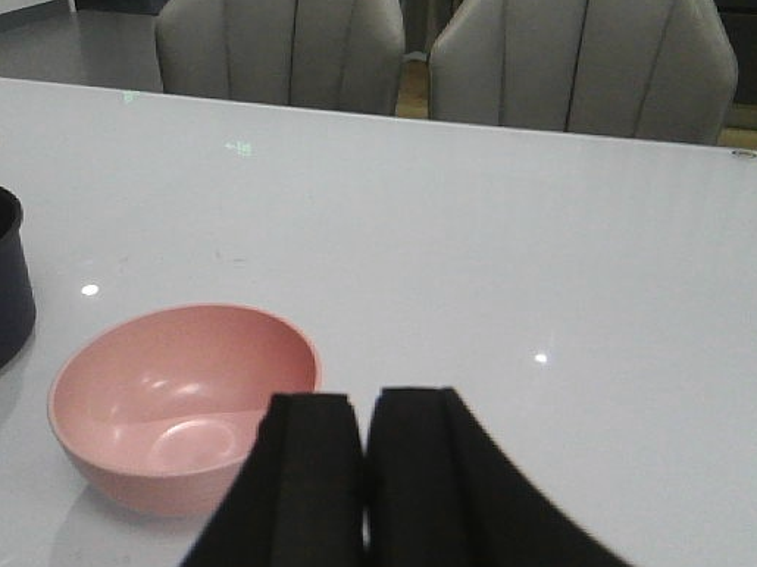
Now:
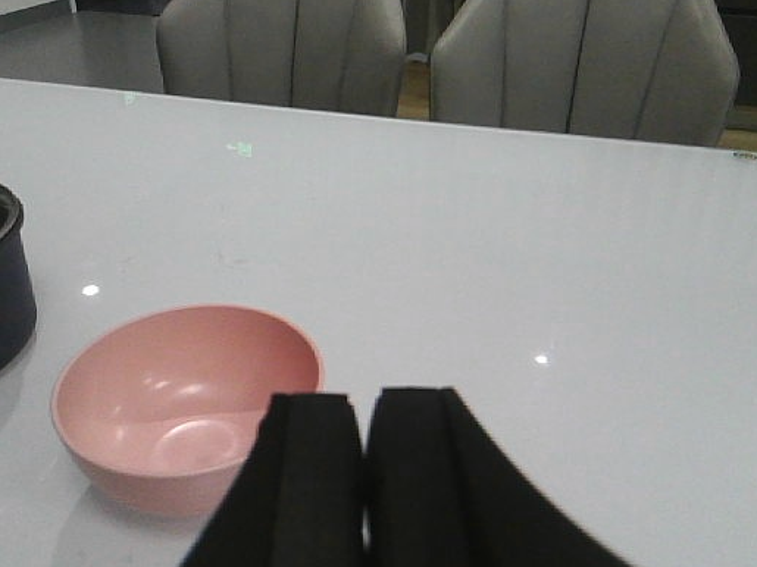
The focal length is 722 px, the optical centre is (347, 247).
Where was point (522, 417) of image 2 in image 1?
[521, 417]
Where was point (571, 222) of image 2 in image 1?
[570, 221]
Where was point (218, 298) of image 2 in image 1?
[216, 298]
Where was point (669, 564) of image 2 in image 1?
[669, 564]
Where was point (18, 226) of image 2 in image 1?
[16, 226]
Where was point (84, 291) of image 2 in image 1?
[83, 291]
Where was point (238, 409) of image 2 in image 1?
[236, 408]
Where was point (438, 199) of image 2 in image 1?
[437, 197]
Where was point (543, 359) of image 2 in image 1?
[542, 358]
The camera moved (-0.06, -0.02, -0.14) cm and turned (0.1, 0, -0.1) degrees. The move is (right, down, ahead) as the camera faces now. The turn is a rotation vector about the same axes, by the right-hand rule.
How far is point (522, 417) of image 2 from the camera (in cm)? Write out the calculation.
Match in image 1: (521, 417)
Lens distortion: small
Corrected for the turn = (521, 417) rotated by (-0.1, 0, 0.1) degrees = (521, 419)
Shift in y = 419 − 417 = 2 px, too small to triangulate
Depth by eye ≈ 42.9 cm
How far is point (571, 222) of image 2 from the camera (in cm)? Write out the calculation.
Match in image 1: (570, 221)
Lens distortion: small
Corrected for the turn = (570, 221) rotated by (-0.1, 0, 0.1) degrees = (570, 223)
Shift in x = 570 − 571 = -1 px, too small to triangulate
Depth by eye ≈ 65.7 cm
